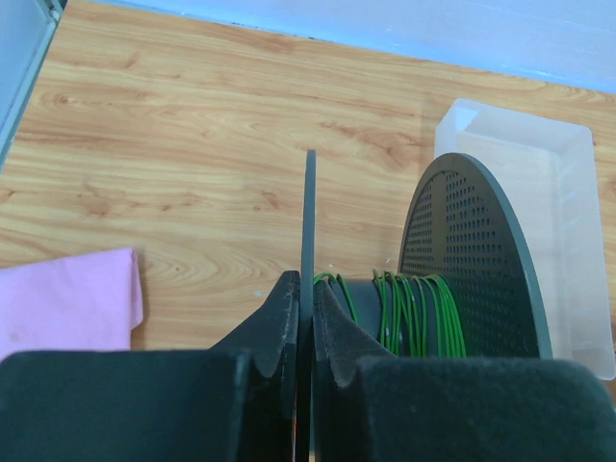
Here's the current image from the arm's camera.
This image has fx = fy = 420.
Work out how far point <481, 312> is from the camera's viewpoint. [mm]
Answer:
138
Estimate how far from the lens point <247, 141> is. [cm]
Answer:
48.9
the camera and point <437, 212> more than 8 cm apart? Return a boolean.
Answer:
true
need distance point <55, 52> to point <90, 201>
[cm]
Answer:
20.6
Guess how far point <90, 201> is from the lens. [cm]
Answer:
44.0
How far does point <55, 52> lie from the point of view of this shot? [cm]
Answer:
49.7
